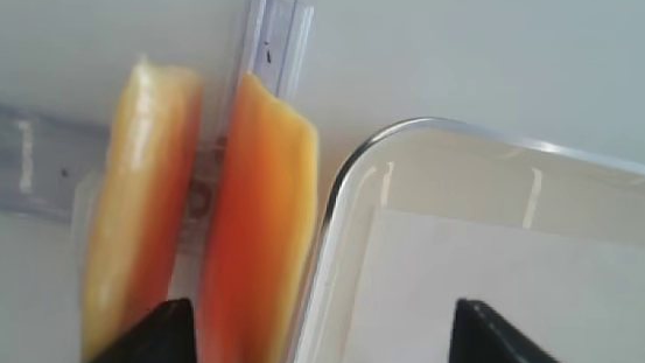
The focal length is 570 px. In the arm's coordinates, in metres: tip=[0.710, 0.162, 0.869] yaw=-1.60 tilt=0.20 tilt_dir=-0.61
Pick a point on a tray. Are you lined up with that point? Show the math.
Tray: at (346, 194)
Spot straight below the gripper: (294, 224)
Gap right in the picture ≈ 0.019 m
Gap up in the picture ≈ 0.012 m
Picture right, in the arm's axes = (cos(yaw), sin(yaw)) = (cos(-1.60), sin(-1.60)) = (-0.029, -1.000)
Picture up, in the arm's axes = (-sin(yaw), cos(yaw)) = (1.000, -0.029)
Move = gap right × picture right + gap up × picture up = 0.019 × (-0.029, -1.000) + 0.012 × (1.000, -0.029) = (0.011, -0.019) m
Target = tip + move = (0.710, 0.162) + (0.011, -0.019) = (0.721, 0.143) m
Distance to move = √(0.011² + (-0.019)²) = 0.022 m
Lined up (within 0.02 m)? 0.022 ≥ 0.02, so no
